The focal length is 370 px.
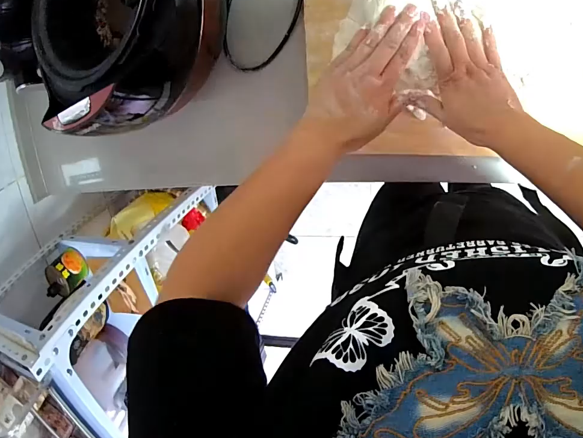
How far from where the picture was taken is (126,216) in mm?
826

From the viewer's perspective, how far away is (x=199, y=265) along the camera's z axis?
360mm

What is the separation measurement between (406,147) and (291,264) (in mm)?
1174

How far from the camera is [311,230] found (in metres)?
1.520

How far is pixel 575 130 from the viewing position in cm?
42.3

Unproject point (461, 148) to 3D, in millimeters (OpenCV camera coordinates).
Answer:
(253, -109, 508)

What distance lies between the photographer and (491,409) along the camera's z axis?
0.145 meters

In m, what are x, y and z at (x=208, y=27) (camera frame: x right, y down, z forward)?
(-0.119, -0.242, 0.425)

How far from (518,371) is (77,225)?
101.2cm

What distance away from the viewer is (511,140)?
0.325 metres

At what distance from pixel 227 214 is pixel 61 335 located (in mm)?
401

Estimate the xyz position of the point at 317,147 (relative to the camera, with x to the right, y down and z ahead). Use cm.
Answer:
(2.5, -7.4, 37.9)

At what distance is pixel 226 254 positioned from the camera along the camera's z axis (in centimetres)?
36.3

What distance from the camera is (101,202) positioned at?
3.144ft

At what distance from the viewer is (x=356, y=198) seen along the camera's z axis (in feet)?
4.698

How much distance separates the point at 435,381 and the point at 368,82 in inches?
12.10

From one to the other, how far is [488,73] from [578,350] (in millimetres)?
332
